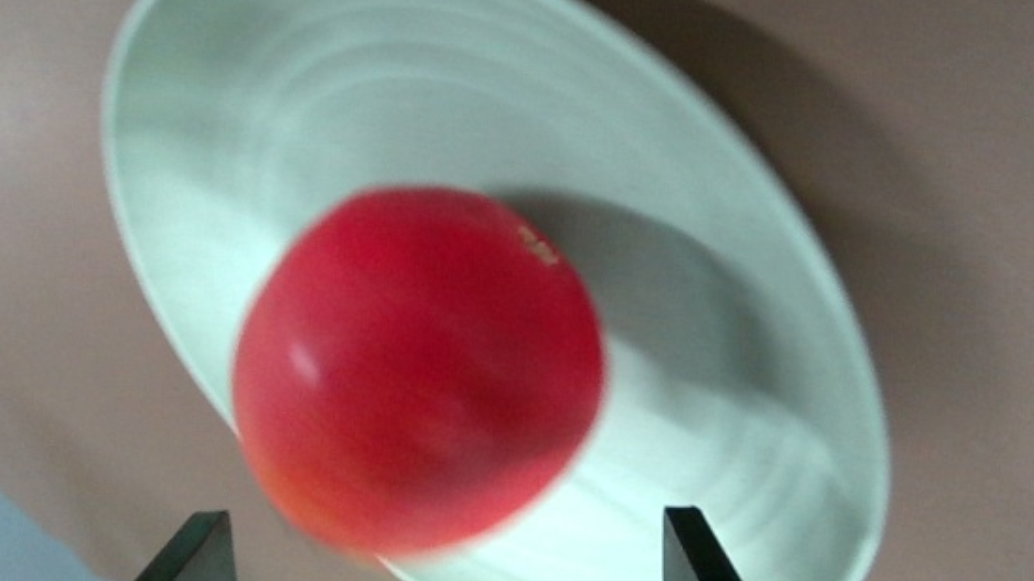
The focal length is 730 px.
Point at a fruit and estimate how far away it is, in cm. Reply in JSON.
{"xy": [420, 365], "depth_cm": 13.1}
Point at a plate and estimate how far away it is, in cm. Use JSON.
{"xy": [307, 64], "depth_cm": 18.1}
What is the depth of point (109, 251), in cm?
32.2
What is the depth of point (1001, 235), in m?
0.128
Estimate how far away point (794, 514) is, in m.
0.165
